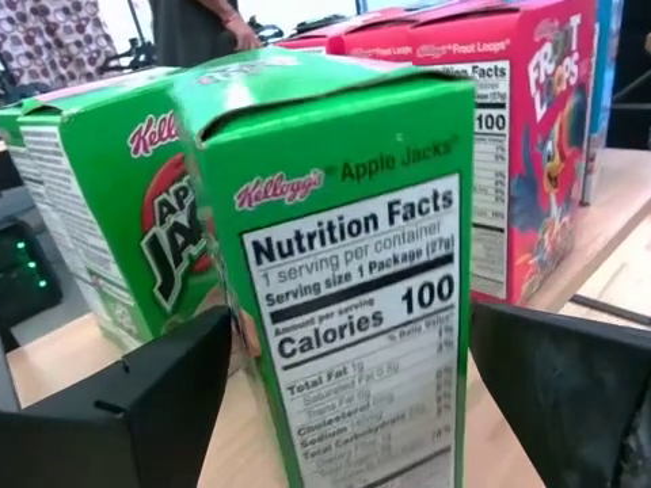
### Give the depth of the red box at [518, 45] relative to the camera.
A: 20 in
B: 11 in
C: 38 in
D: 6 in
D

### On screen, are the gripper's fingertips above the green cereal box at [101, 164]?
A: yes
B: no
B

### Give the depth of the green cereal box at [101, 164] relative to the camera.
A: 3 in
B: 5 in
B

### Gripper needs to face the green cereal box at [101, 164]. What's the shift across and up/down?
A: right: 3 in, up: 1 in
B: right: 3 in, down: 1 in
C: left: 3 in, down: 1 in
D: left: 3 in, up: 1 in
D

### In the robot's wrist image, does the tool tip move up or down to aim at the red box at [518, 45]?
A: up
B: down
A

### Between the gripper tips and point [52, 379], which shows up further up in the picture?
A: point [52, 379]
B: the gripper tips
B

